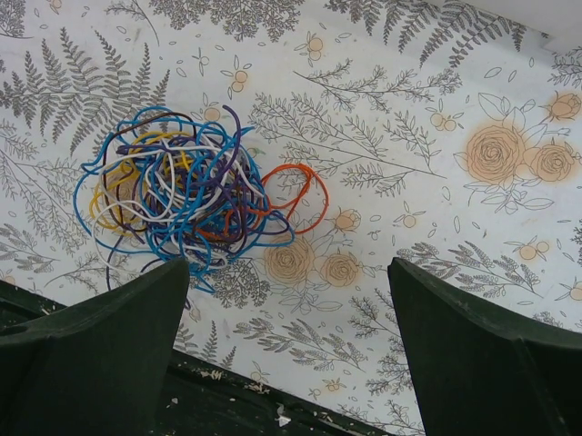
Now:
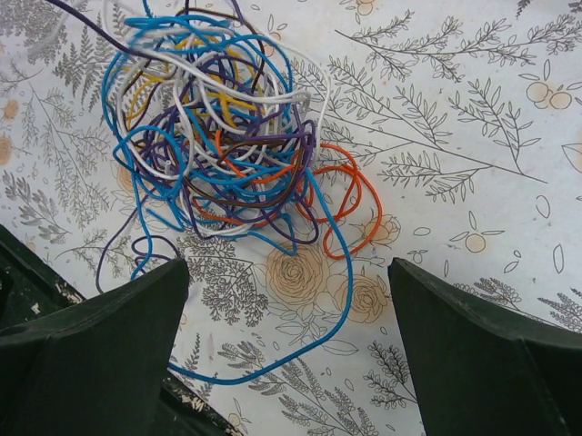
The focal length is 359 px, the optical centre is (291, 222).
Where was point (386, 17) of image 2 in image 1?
[332, 63]
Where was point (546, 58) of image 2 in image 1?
[439, 97]
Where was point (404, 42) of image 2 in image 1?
[347, 82]
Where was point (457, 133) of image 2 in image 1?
[391, 149]
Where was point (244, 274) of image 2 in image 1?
[246, 268]
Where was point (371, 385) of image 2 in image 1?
[354, 326]
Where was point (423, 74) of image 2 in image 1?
[363, 107]
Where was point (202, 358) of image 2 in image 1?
[220, 338]
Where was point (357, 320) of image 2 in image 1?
[339, 285]
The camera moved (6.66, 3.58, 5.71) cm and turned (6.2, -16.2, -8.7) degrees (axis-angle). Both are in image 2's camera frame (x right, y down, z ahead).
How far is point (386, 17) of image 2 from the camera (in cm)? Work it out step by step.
Match in image 1: (332, 63)
Lens distortion: small
Without the rotation = (332, 63) rotated by (-6.2, 16.2, 8.7) degrees = (459, 113)
Parallax in y = 113 - 17 = 96 px
Pixels from centre = 113 - 222 = -109 px
Depth = (focal length * move down - pixels from centre * move ahead) / parallax = (359 * 3.58 - (-109) * 5.71) / 96 = (1285.22 - (-622.39)) / 96 = 1907.61 / 96 = 19.9 cm
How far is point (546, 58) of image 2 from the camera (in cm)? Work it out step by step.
Match in image 1: (439, 97)
Lens distortion: small
Without the rotation = (439, 97) rotated by (-6.2, 16.2, 8.7) degrees = (588, 156)
Parallax in y = 156 - 58 = 98 px
Pixels from centre = 156 - 222 = -66 px
Depth = (focal length * move down - pixels from centre * move ahead) / parallax = (359 * 3.58 - (-66) * 5.71) / 98 = (1285.22 - (-376.86)) / 98 = 1662.08 / 98 = 17.0 cm
